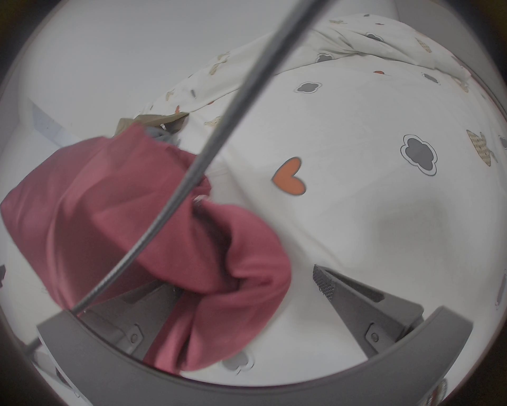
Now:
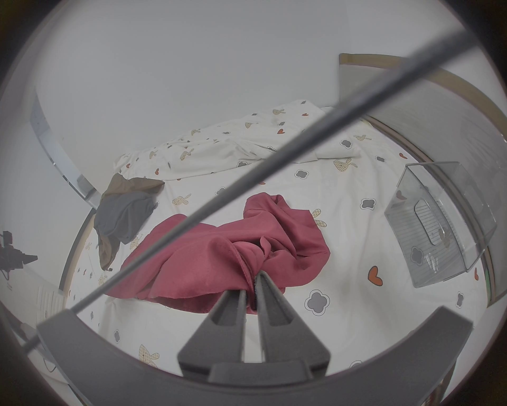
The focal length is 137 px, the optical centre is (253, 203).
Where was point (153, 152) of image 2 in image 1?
[170, 91]
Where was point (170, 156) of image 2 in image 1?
[194, 82]
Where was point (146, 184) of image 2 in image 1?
[159, 118]
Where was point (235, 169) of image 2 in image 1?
[314, 65]
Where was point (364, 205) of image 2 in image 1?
out of view
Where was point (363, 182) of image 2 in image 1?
out of view
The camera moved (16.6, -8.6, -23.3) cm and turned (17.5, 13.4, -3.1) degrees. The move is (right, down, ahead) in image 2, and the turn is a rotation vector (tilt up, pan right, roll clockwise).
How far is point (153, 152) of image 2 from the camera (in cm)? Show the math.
In image 1: (170, 91)
Lens distortion: too large to triangulate
Depth ≈ 82.0 cm
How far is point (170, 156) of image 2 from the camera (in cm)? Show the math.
In image 1: (194, 82)
Lens distortion: too large to triangulate
Depth ≈ 69.9 cm
